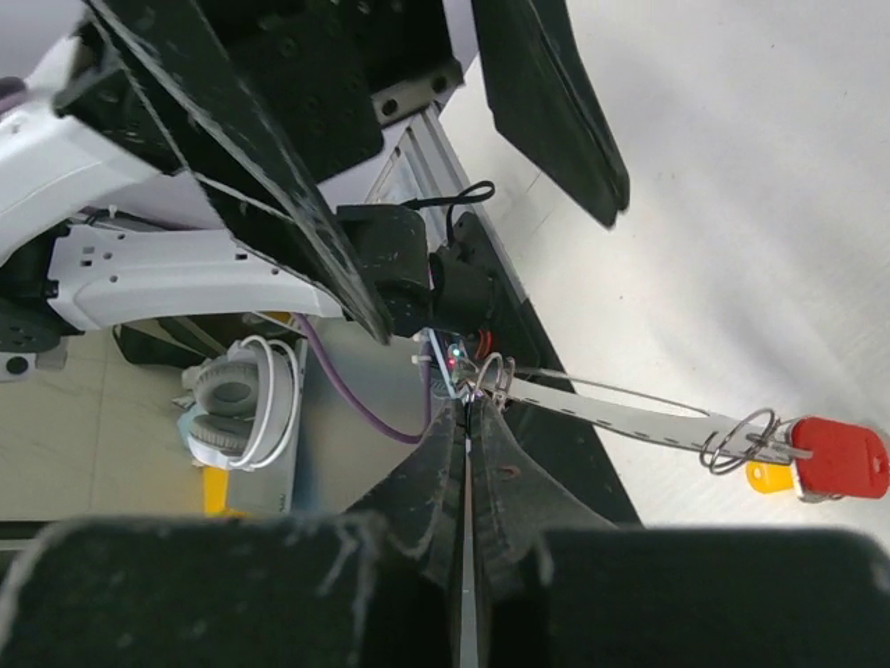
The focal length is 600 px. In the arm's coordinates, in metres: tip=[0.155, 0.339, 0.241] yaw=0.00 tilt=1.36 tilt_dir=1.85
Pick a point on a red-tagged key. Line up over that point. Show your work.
Red-tagged key: pixel (843, 457)
Spot straight below the gripper: (830, 472)
Gap right in the picture ≈ 0.005 m
Gap up in the picture ≈ 0.006 m
Picture right, in the arm's axes = (cos(yaw), sin(yaw)) = (cos(0.00), sin(0.00)) = (1.000, 0.000)
Picture up, in the arm's axes = (-sin(yaw), cos(yaw)) = (0.000, 1.000)
Move = gap right × picture right + gap up × picture up = 0.005 × (1.000, 0.000) + 0.006 × (0.000, 1.000) = (0.005, 0.006) m
Goal = tip + move = (0.155, 0.339) + (0.005, 0.006) = (0.160, 0.345) m
Distance to move = √(0.005² + 0.006²) = 0.008 m
Already lined up (within 0.02 m)? 0.008 < 0.02, so yes
